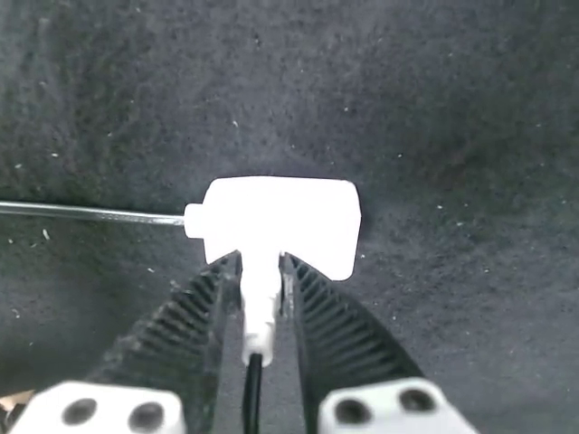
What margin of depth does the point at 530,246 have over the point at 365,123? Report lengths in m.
0.026 meters

